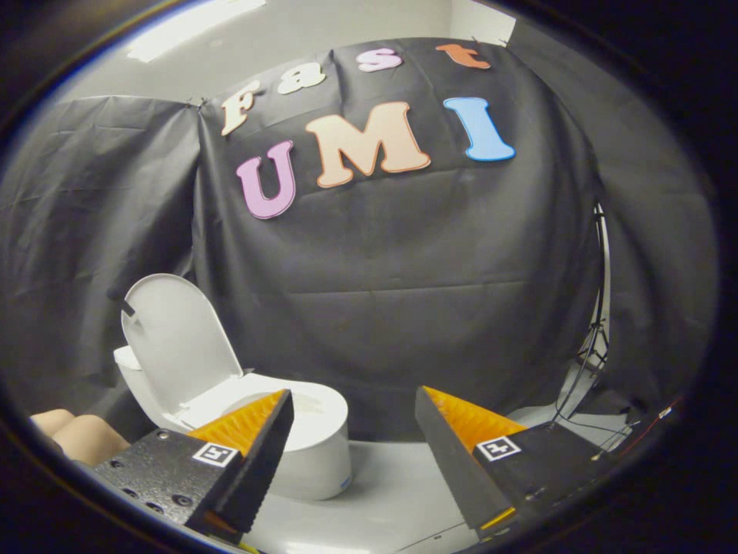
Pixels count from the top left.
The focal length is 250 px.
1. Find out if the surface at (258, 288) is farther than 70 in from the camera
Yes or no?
no
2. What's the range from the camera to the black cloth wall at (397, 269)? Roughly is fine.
About 70 cm.
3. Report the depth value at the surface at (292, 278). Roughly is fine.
It's 81 cm away.
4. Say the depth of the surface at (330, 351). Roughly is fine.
81 cm or so.
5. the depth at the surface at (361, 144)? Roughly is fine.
About 67 cm from the camera.
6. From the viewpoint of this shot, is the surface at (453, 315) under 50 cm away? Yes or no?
no
